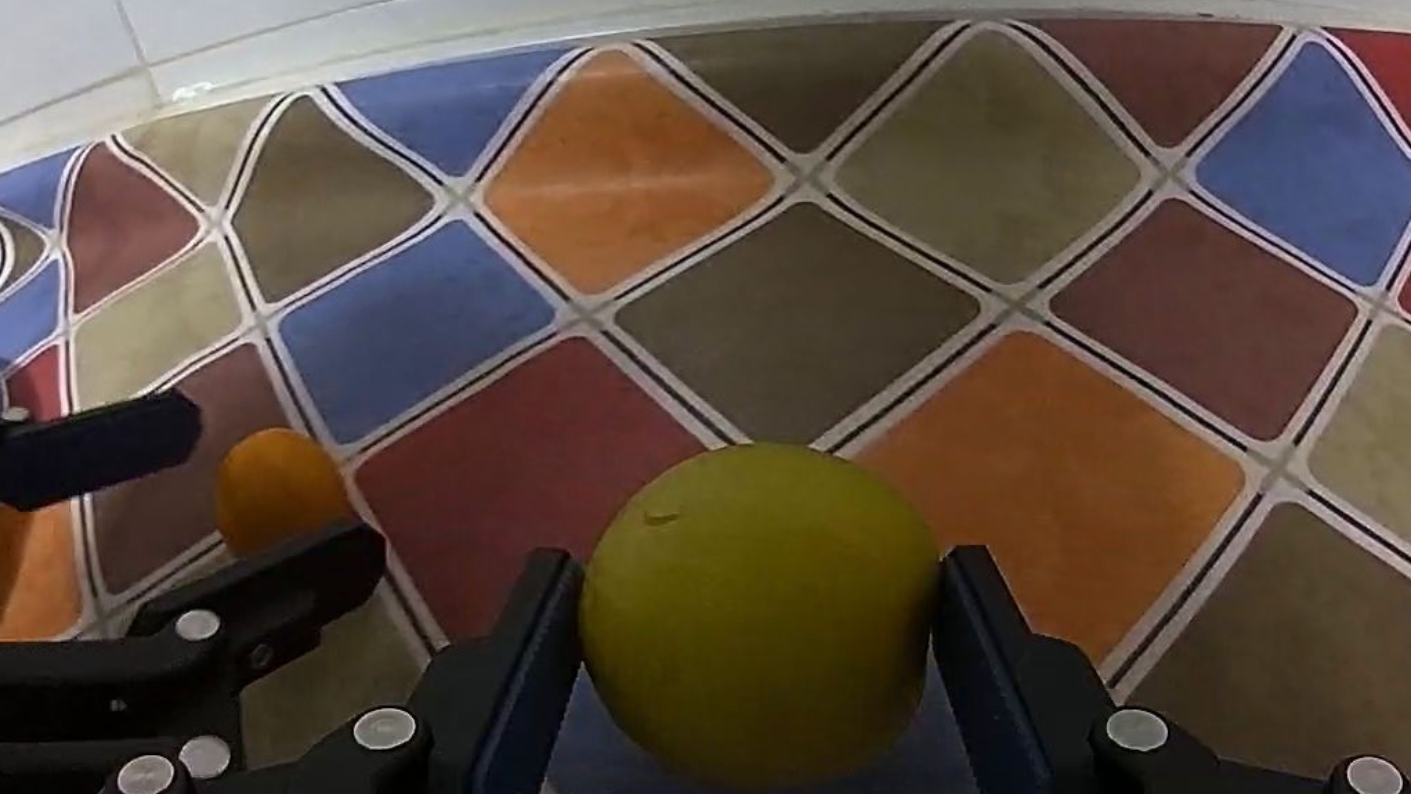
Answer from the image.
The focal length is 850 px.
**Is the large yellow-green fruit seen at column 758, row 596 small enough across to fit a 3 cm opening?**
No

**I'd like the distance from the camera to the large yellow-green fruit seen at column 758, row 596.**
The large yellow-green fruit seen at column 758, row 596 lies at roughly 9.5 cm from the camera.

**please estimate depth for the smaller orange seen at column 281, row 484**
The smaller orange seen at column 281, row 484 has a depth from the camera of 15.4 cm.

